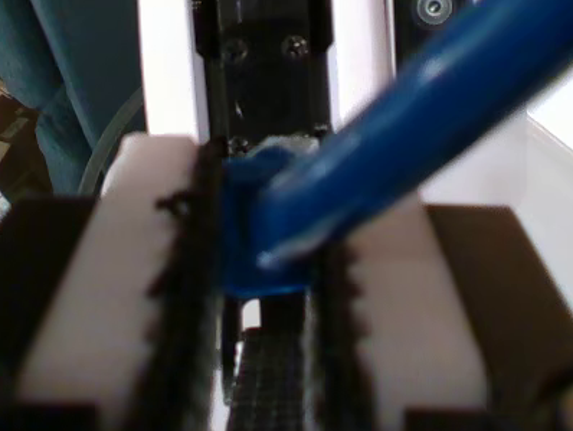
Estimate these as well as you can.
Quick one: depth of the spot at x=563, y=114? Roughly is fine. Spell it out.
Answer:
one hundred forty-five centimetres
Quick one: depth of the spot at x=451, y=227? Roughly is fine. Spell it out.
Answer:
nine centimetres
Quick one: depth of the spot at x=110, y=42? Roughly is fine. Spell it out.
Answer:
two hundred eighteen centimetres
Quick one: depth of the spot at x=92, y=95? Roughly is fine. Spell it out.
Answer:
two hundred twenty-six centimetres
